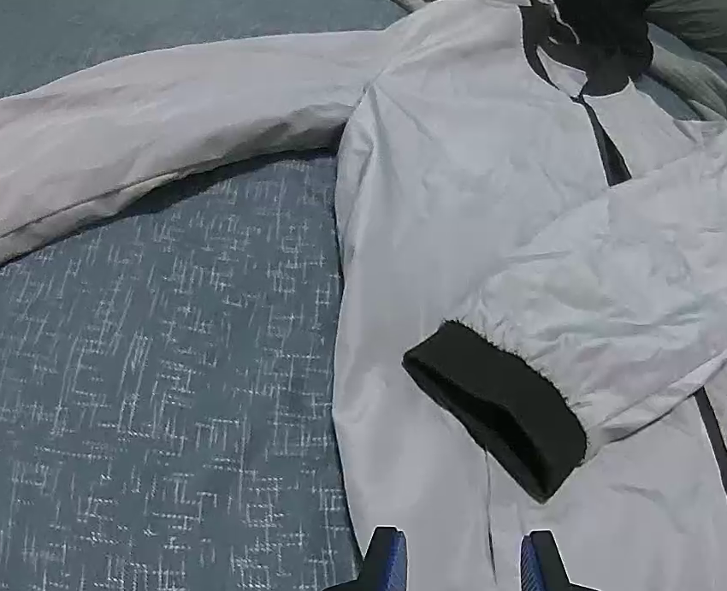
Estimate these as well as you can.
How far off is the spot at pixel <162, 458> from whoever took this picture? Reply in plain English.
The spot at pixel <162, 458> lies at roughly 0.20 metres from the camera.
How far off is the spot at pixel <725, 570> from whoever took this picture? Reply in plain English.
The spot at pixel <725, 570> lies at roughly 0.20 metres from the camera.
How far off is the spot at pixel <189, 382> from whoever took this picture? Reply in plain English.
The spot at pixel <189, 382> lies at roughly 0.23 metres from the camera.
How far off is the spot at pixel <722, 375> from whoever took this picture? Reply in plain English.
The spot at pixel <722, 375> lies at roughly 0.29 metres from the camera.
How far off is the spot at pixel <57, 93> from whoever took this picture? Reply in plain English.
The spot at pixel <57, 93> lies at roughly 0.30 metres from the camera.
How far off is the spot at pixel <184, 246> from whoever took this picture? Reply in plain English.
The spot at pixel <184, 246> lies at roughly 0.27 metres from the camera.
